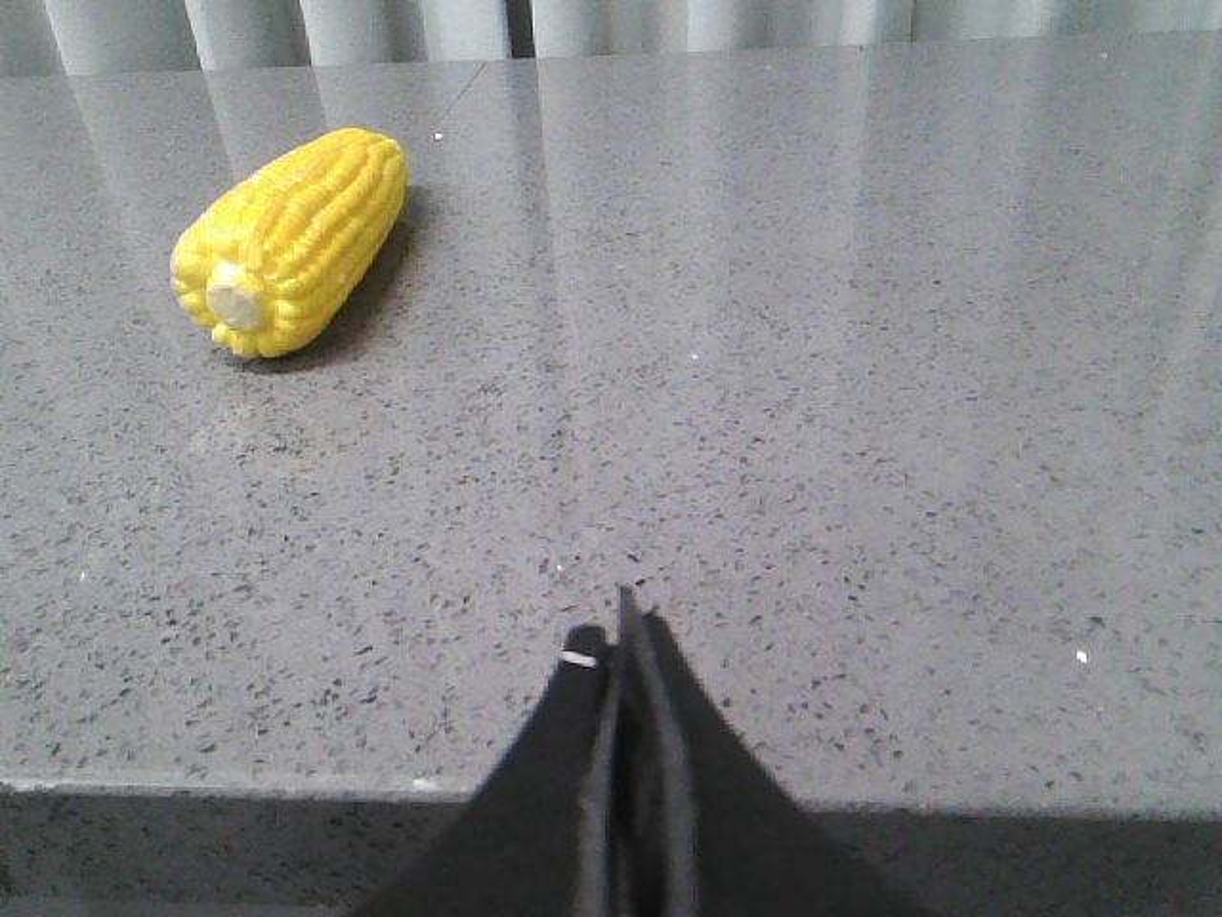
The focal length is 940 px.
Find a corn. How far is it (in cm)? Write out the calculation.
Position in the image: (264, 268)
Edges: (245, 181), (352, 288)
Span in pixels = √((352 − 245)² + (288 − 181)²) = 151 px
Physical span ≈ 5.0 cm
Depth = focal length × physical span ÷ span in pixels = 940 × 5.0 ÷ 151 = 31.1 cm
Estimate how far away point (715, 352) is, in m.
0.303
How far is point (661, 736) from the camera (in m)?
0.085
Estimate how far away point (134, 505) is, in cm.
24.9
